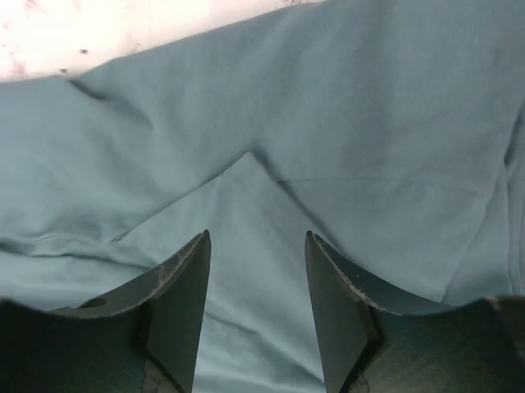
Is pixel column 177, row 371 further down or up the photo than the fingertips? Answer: down
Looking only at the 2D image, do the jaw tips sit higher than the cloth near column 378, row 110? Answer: no
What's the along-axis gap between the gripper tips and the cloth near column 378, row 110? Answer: about 6.9 centimetres
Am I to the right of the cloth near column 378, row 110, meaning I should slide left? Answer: no
